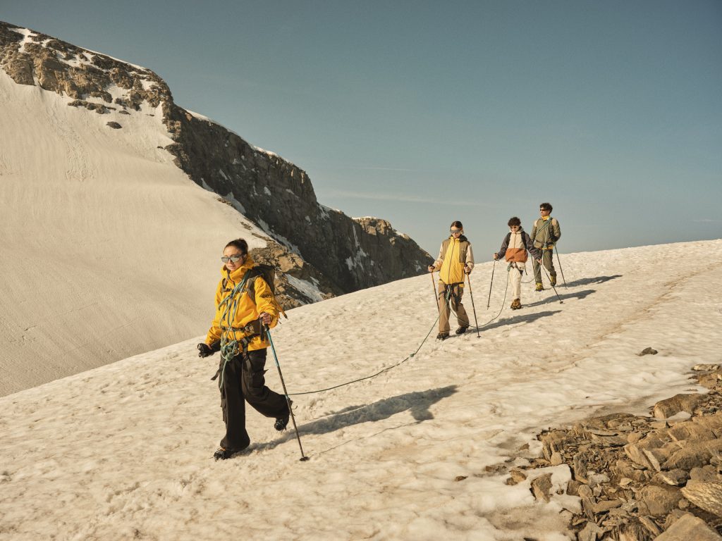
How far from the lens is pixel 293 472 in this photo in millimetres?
5203

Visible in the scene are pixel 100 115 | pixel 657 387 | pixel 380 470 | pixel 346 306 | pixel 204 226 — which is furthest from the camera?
pixel 100 115

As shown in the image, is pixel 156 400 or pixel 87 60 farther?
pixel 87 60

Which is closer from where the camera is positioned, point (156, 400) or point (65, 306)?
point (156, 400)

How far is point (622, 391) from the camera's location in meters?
5.89

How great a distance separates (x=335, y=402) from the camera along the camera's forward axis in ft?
25.5

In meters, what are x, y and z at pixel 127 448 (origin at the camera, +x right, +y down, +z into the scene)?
(-3.70, 2.83, 6.59)

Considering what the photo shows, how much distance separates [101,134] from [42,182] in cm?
2059

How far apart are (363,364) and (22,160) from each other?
2137 inches

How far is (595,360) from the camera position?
753 cm

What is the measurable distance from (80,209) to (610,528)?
46.3 m

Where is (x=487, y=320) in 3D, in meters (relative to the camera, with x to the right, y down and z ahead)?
(4.06, 1.59, 13.30)

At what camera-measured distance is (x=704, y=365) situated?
6.33 meters

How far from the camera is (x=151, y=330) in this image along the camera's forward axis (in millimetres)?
24719

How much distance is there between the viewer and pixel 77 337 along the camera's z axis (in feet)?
73.4

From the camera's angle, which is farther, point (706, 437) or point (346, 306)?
point (346, 306)

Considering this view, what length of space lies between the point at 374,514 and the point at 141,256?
35003mm

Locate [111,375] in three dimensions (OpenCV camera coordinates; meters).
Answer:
(-6.74, 2.83, 11.23)

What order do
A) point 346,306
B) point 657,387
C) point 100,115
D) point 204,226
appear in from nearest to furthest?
1. point 657,387
2. point 346,306
3. point 204,226
4. point 100,115

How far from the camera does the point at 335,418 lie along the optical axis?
7.01m

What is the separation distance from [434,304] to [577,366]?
30.8ft

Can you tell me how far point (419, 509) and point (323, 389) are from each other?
4.94 m

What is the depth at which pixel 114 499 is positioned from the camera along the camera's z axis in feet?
16.5
